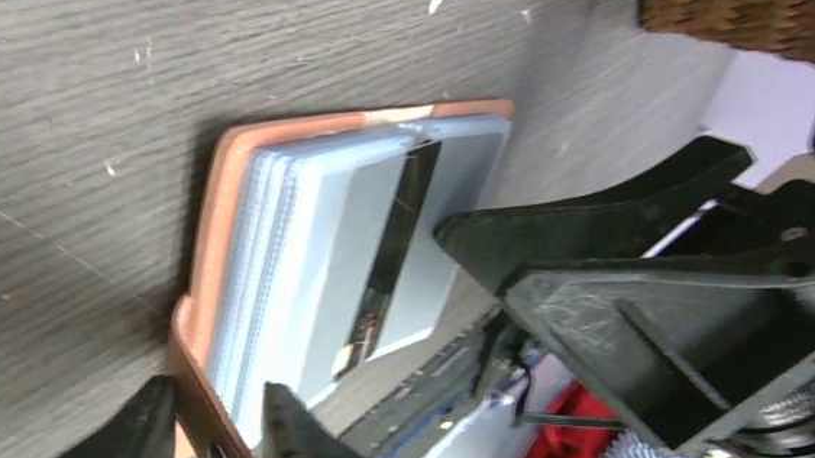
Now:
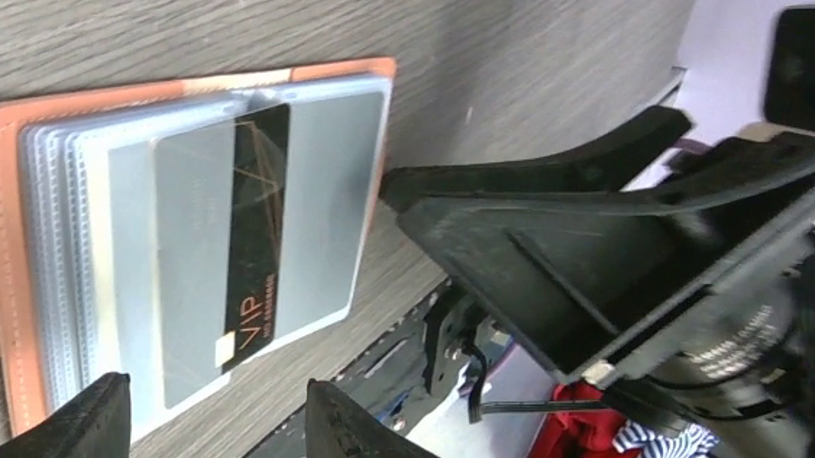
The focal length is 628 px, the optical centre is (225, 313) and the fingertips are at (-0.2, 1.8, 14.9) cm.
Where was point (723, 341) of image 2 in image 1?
[796, 393]
